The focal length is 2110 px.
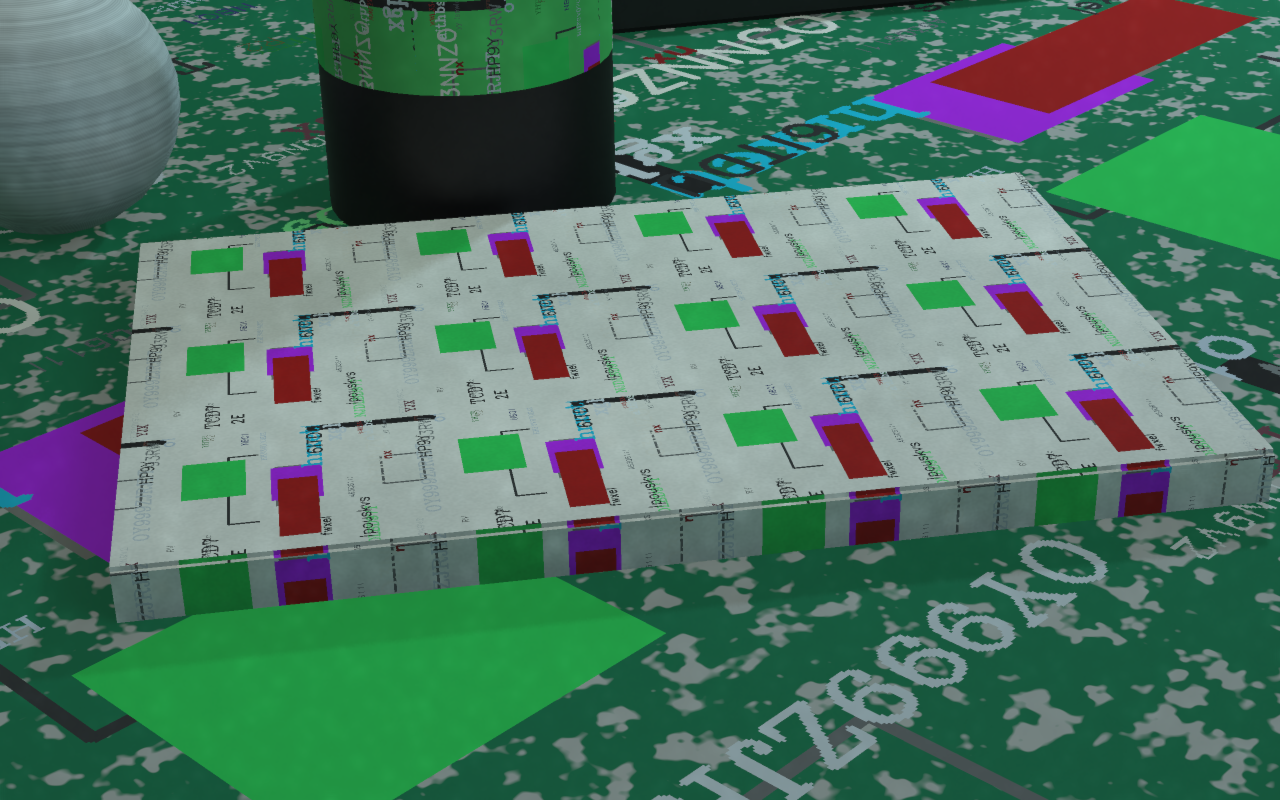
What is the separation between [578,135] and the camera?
53.2 centimetres

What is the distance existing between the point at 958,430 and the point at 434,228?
15.6 cm

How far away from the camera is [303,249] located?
1.651 ft

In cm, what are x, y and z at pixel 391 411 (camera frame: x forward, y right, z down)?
(42.8, -5.0, 0.2)

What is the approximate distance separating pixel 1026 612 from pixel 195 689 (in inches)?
5.78

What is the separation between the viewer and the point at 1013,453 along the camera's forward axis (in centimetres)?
40.8

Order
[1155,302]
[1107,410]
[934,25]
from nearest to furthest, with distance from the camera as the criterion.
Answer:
[1107,410] → [1155,302] → [934,25]

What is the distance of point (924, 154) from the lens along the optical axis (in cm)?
58.3

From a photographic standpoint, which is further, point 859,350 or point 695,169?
point 695,169

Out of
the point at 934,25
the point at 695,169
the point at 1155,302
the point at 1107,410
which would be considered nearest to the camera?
the point at 1107,410

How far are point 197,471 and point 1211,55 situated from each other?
0.380 metres

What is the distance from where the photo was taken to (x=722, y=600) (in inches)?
15.14

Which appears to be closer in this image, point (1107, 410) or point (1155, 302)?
point (1107, 410)

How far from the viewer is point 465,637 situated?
0.375 metres

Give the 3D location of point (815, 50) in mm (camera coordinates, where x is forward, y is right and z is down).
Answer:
(666, 55, -110)

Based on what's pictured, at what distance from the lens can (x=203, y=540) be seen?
1.262 ft

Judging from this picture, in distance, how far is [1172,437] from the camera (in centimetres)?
41.3

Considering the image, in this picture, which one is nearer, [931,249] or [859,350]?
[859,350]

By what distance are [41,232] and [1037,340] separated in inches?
9.81

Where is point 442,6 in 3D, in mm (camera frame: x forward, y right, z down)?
(502, -47, -93)

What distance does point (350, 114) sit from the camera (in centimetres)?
52.7

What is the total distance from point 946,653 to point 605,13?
224 millimetres

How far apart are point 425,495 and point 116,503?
58mm
